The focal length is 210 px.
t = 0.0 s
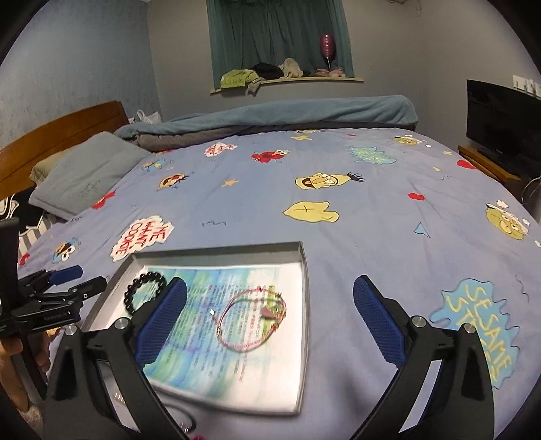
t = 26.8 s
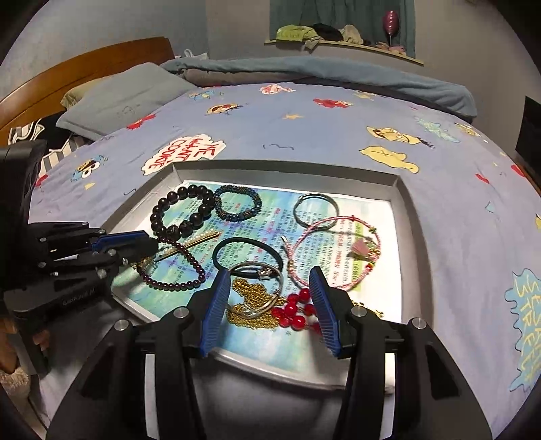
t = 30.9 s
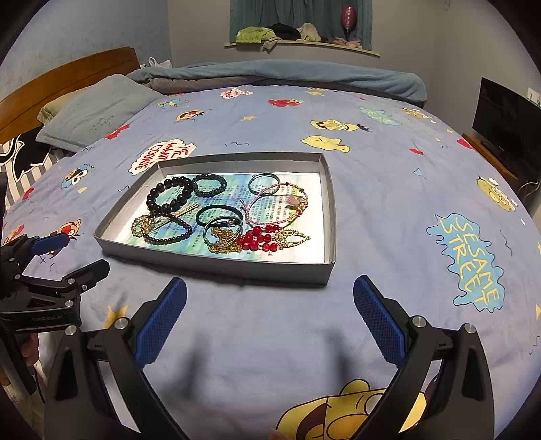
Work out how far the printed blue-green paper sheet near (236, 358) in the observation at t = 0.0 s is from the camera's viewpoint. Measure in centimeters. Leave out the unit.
17.2

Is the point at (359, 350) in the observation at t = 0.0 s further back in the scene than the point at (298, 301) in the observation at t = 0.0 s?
no

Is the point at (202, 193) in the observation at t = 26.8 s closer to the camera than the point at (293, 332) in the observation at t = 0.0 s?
no

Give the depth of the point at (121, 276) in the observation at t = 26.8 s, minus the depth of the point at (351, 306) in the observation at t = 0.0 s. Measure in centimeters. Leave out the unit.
-3.6

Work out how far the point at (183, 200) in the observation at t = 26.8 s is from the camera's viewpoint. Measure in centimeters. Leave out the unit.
24.3

